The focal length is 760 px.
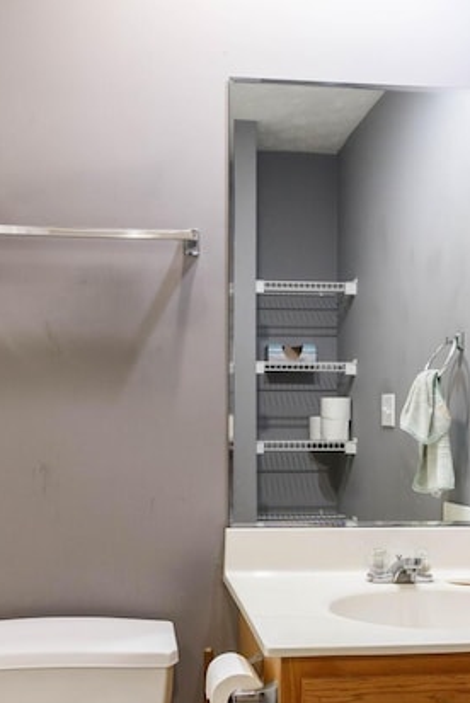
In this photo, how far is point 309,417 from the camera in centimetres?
183

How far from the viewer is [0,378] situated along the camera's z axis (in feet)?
5.75

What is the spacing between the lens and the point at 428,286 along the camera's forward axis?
1.92 meters

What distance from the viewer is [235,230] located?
72.7 inches

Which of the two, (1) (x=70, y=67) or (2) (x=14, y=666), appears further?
(1) (x=70, y=67)

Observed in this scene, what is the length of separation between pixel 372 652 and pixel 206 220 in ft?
3.49

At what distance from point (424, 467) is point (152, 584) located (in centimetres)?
73

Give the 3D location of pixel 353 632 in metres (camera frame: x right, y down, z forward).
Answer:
(0.21, 0.49, 1.28)

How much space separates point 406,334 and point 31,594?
3.59 ft

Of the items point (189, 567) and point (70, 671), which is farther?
point (189, 567)

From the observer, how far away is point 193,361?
1808mm

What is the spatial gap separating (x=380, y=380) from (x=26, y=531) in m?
0.92

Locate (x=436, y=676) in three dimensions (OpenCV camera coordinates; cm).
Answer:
(34, 56, 124)

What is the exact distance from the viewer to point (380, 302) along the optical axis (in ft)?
6.17

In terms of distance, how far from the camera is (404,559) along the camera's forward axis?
1700 mm

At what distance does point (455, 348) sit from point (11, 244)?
1.10m

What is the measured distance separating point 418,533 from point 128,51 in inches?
52.6

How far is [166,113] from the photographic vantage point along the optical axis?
186cm

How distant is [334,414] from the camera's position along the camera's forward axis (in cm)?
183

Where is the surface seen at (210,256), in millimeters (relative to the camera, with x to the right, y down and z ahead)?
(-61, -216, 1837)

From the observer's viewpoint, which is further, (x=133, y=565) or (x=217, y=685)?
(x=133, y=565)
